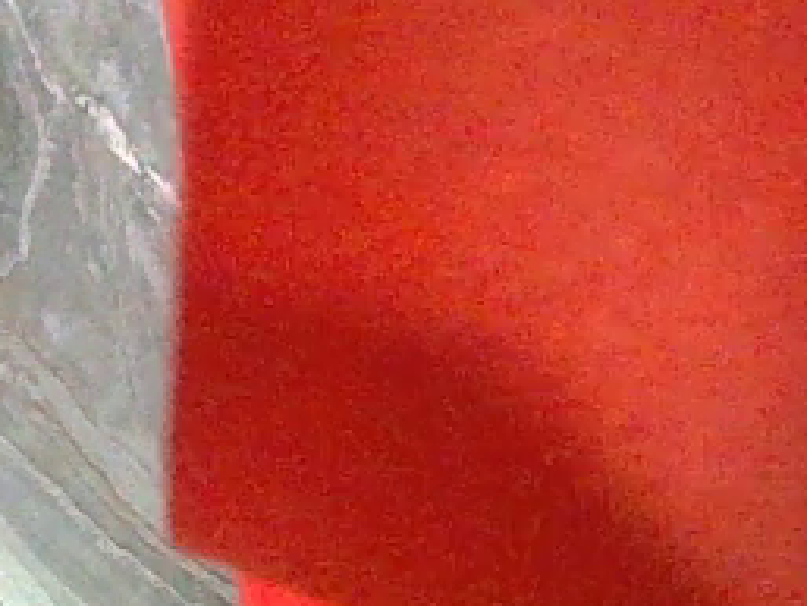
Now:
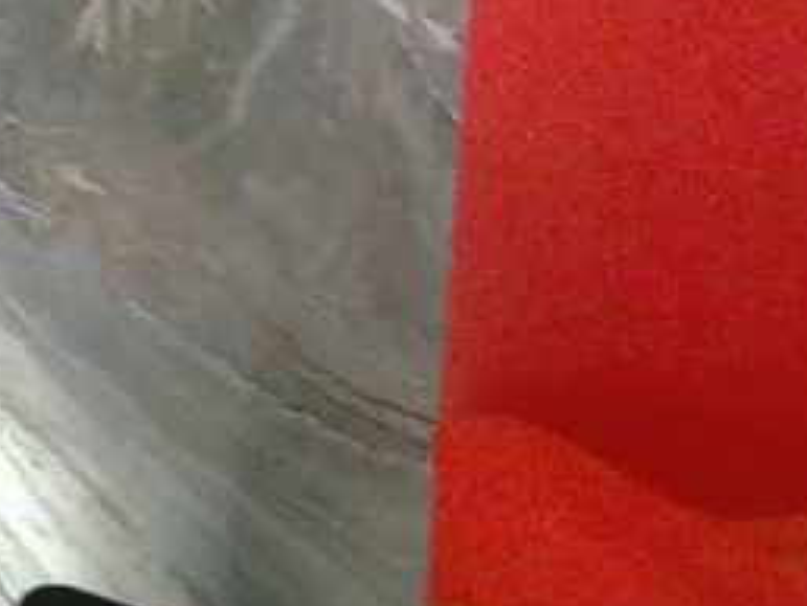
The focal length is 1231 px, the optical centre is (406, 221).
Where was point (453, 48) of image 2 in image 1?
[178, 205]
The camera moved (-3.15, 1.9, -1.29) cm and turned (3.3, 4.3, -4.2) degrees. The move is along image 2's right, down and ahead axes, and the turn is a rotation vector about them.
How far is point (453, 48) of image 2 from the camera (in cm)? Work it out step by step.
Same point in image 1: (178, 205)
Lens distortion: small
Without the rotation = (178, 205) rotated by (-3.3, -4.3, 4.2) degrees = (80, 256)
Parallax in x = 80 − 453 = -373 px
Pixels from centre = 80 − 406 = -326 px
Depth = (focal length × move right − pixels from centre × move ahead) ÷ parallax = (1231 × (-3.15) − (-326) × (-1.29)) ÷ (-373) = (-3877.65 − 420.54) ÷ (-373) = -4298.19 ÷ (-373) = 11.5 cm
